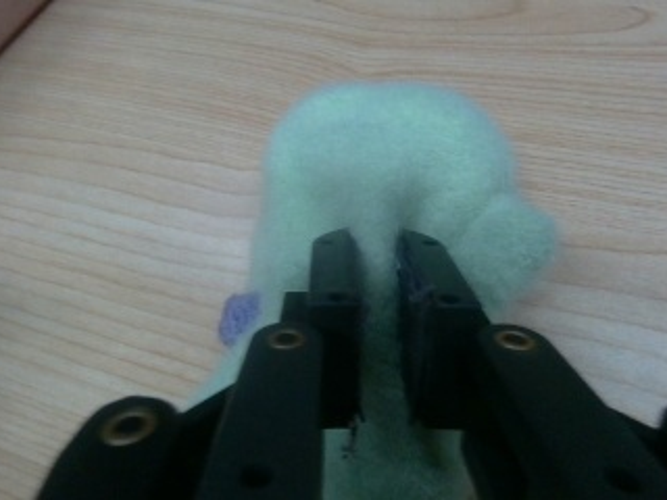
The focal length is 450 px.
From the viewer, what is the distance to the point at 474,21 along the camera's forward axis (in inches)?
6.75

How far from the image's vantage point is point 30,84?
19.2cm

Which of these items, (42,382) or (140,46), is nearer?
(42,382)

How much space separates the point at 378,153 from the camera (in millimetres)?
94

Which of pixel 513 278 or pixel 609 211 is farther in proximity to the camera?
pixel 609 211

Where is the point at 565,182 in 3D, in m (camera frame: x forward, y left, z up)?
(0.132, -0.067, 0.020)

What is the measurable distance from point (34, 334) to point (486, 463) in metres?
0.128

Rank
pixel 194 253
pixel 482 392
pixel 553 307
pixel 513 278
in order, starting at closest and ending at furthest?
1. pixel 482 392
2. pixel 513 278
3. pixel 553 307
4. pixel 194 253

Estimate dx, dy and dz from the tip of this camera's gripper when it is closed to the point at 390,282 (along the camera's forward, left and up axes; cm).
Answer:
(-2.4, -0.4, 0.0)

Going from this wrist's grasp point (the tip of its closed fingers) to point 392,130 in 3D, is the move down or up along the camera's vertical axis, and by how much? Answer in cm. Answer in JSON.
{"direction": "up", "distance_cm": 3.2}

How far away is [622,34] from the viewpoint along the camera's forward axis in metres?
0.157

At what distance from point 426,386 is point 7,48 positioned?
244 mm

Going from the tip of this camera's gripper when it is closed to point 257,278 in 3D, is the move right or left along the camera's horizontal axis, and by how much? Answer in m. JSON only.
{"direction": "left", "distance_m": 0.027}

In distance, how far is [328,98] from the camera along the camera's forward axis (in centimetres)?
10.8

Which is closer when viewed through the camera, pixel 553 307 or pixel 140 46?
pixel 553 307

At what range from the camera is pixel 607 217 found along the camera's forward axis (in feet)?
0.409

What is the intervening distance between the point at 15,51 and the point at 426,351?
23.6cm

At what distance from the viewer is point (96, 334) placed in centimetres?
12.8

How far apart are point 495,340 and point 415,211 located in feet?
0.108

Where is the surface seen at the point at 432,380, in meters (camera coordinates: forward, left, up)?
(0.070, -0.015, -0.020)

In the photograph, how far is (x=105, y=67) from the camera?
19.0cm

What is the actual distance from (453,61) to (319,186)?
95mm

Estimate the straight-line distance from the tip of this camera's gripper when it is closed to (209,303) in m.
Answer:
0.047

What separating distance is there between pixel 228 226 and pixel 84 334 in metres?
0.052

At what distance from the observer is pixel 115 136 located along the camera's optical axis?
168 mm

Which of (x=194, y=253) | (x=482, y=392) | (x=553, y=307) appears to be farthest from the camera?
(x=194, y=253)

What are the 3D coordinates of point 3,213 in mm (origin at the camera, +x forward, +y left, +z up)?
(156, 116, 13)
